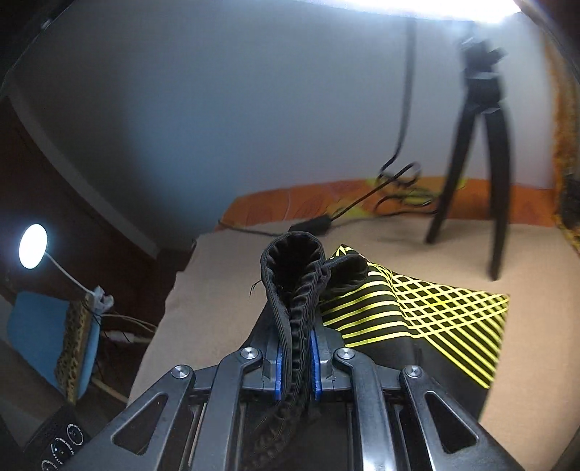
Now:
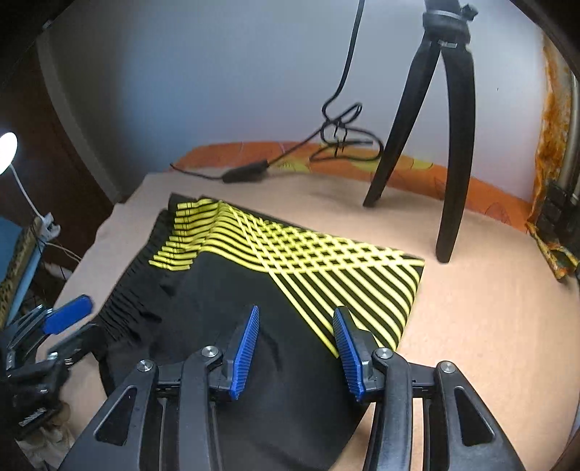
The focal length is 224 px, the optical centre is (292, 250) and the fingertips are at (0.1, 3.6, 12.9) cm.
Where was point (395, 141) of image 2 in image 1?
[449, 187]
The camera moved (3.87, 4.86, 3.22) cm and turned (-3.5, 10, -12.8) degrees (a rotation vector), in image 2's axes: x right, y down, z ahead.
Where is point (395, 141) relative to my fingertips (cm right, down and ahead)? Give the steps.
Same point in image 1: (449, 187)
Lens distortion: too large to triangulate
Estimated depth: about 14.0 cm
Right of the camera: about 7.8 cm
Down from the camera: about -8.2 cm
From the fingertips = (right, down, depth) - fingertips = (7.8, -8.2, 14.0) - (0.1, 3.6, 12.9) = (7.7, -11.8, 1.1) cm
Between the fingers? no
